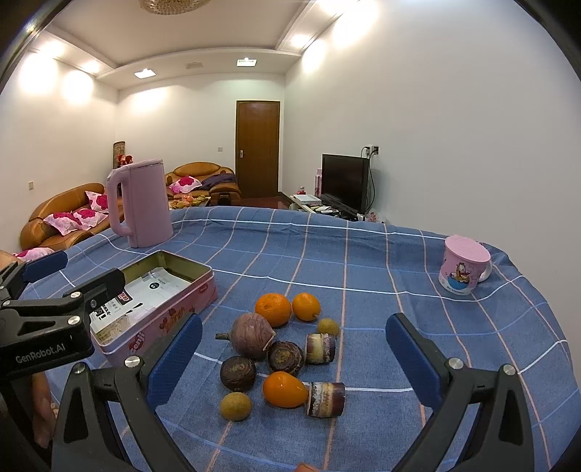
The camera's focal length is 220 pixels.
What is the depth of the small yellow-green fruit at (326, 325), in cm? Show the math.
True size ≈ 2.8 cm
Edge pixels: (317, 323), (340, 329)
Size in the image = √((340 - 317)² + (329 - 323)²) = 24 px
Depth = focal length × true size / size in the image = 220 × 2.8 / 24 = 25.7 cm
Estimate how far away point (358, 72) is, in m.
1.495
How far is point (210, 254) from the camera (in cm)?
45.0
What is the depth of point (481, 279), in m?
0.334
